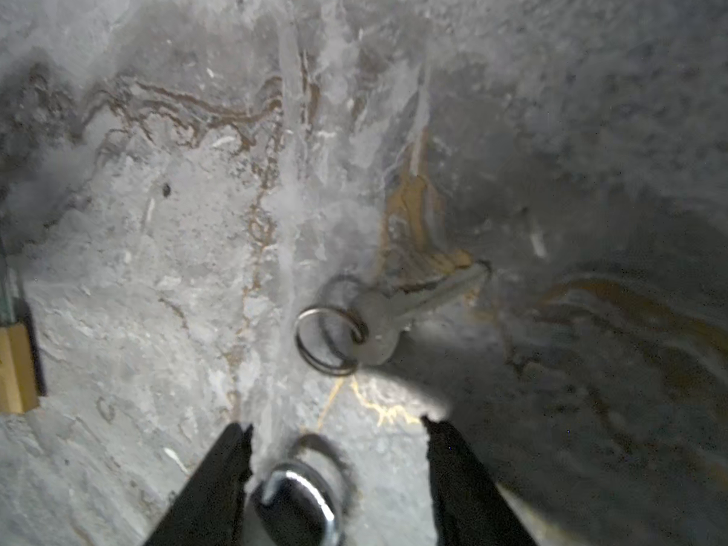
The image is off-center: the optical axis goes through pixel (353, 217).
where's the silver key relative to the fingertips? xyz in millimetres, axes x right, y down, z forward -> (14, -27, 9)
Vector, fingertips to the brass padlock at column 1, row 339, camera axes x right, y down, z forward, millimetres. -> (-175, 11, 119)
